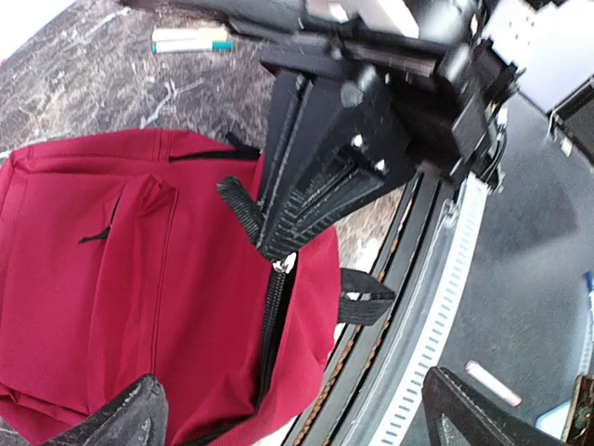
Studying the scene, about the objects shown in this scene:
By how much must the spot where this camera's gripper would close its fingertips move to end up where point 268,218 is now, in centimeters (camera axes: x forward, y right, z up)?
(4.0, -1.1, 5.6)

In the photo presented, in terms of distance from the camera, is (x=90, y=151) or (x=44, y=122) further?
(x=44, y=122)

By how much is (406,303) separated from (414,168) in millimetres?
248

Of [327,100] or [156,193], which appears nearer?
[327,100]

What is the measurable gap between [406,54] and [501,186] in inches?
17.78

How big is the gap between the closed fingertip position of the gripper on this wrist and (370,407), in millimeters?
266

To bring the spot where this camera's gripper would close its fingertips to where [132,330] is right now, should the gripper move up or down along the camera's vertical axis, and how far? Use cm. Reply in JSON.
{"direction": "down", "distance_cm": 4.4}

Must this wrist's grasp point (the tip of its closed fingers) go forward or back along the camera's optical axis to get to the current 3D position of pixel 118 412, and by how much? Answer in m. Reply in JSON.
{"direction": "back", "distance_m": 0.028}

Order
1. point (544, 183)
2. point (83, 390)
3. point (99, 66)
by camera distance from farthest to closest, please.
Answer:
point (544, 183) > point (99, 66) > point (83, 390)

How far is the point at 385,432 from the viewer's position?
11.46 inches

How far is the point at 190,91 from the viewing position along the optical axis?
1.286ft

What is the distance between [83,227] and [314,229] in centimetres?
24.9

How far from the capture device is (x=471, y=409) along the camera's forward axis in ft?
0.202

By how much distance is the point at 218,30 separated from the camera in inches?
16.49

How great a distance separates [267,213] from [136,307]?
0.205 meters

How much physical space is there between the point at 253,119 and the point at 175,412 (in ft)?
1.119

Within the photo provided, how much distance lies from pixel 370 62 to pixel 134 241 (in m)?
0.260

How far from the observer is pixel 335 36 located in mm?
109

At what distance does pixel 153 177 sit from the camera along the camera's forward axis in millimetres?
299

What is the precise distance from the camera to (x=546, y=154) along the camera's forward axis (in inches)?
19.21

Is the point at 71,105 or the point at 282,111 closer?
the point at 282,111

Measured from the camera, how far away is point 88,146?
296mm

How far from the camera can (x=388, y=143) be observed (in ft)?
0.399

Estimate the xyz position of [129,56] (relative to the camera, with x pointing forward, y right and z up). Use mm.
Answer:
(398, -244, 256)

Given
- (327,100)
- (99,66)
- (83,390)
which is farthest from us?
(99,66)

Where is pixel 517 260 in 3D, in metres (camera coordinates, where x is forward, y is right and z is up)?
(0.392, 0.344, -0.055)

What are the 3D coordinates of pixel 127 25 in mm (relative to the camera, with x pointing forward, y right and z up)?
(420, -274, 337)
